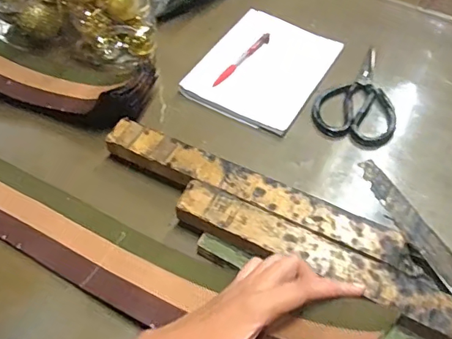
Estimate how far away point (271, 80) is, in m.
0.667
